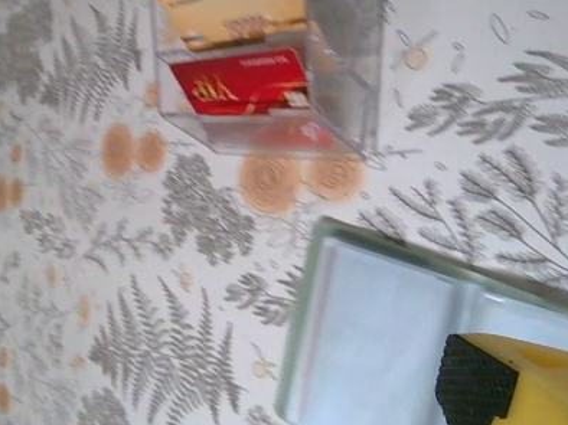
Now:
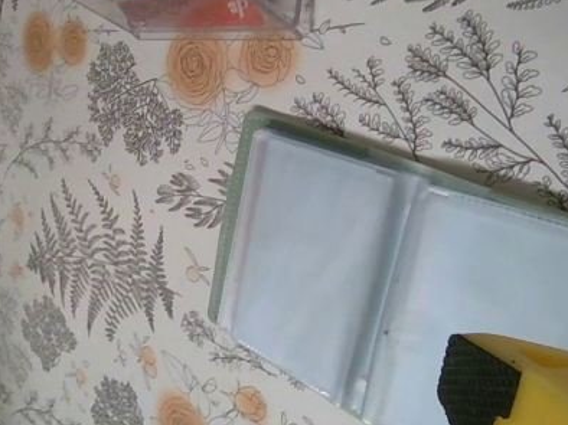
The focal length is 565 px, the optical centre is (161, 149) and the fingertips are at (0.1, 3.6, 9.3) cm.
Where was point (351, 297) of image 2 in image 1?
[416, 395]
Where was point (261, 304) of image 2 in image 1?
[329, 400]
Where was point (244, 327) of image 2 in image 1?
[312, 422]
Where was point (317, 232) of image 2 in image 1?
[384, 332]
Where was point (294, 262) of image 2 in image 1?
[362, 360]
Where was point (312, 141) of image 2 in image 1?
[377, 250]
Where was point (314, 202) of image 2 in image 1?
[381, 304]
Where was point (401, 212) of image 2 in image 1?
[461, 316]
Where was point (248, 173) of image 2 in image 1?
[317, 276]
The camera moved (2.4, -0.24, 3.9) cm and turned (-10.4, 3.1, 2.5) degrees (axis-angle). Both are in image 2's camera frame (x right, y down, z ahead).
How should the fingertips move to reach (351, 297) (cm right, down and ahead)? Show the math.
In image 1: (416, 395)
Lens distortion: small, but the shift is too small to rely on once the turn is undone
Estimated depth ≈ 20.9 cm
Right of the camera = (x − centre x) × depth / focal length = (351 − 161) × 20.9 / 565 = 7.0 cm
Down from the camera = (y − centre y) × depth / focal length = (297 − 149) × 20.9 / 565 = 5.5 cm
Offset = (right, down, depth) − fingertips = (7.0, 5.5, 20.9) − (0.1, 3.6, 9.3) = (6.9, 1.9, 11.6) cm
Would closing now pinch that exact spot? no
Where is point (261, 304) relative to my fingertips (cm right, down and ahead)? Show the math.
In image 1: (329, 400)
Lens distortion: small
Without the rotation = (329, 400) rotated by (10.4, -3.1, -2.5) degrees = (295, 276)
Parallax in x = 295 − 261 = 34 px
Pixels from centre = 295 − 161 = 134 px
Depth = (focal length × move right − pixels from centre × move ahead) / parallax = (565 × 2.4 − 134 × 3.9) / 34 = (1356 − 522.6) / 34 = 833.4 / 34 = 24.5 cm
Right of the camera = (x − centre x) × depth / focal length = (261 − 161) × 24.5 / 565 = 4.3 cm
Down from the camera = (y − centre y) × depth / focal length = (304 − 149) × 24.5 / 565 = 6.7 cm
Offset = (right, down, depth) − fingertips = (4.3, 6.7, 24.5) − (0.1, 3.6, 9.3) = (4.2, 3.1, 15.2) cm
Would closing now pinch that exact spot? no
